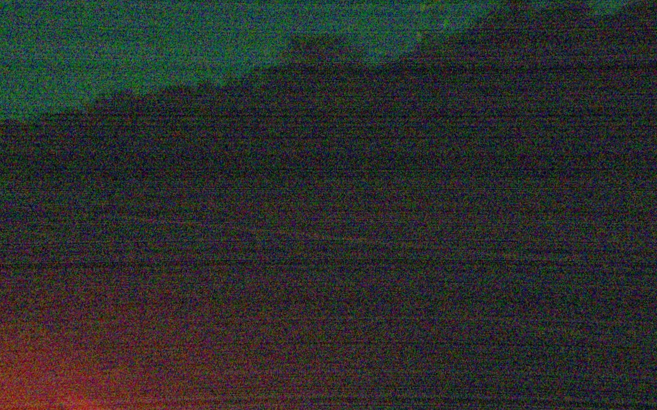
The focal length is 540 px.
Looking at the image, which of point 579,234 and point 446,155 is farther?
point 446,155

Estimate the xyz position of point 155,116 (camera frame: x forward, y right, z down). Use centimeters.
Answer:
(6693, -2075, -1050)

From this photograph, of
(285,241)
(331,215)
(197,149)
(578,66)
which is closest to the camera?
(285,241)

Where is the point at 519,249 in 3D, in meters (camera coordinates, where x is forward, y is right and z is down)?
(9.37, 3.34, 0.77)

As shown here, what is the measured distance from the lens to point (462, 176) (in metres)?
40.7

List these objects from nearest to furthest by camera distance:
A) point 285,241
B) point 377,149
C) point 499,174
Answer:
point 285,241, point 499,174, point 377,149

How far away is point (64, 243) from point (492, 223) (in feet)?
29.3

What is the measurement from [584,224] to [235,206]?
1056 centimetres

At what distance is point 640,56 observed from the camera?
31534mm

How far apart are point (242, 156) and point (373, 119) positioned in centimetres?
1569

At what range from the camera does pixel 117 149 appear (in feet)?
262

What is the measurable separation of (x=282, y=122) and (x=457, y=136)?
57.7 ft

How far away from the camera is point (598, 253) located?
8.84 metres

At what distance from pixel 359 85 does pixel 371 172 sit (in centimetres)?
1385

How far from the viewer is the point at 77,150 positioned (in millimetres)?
80092

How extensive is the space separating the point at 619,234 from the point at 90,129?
263 feet

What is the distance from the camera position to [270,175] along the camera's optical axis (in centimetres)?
5345

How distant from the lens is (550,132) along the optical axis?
3621 cm

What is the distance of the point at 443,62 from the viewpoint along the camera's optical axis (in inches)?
1924

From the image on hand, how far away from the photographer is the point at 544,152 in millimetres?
37578

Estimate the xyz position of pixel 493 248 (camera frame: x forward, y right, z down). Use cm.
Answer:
(969, 297, 77)
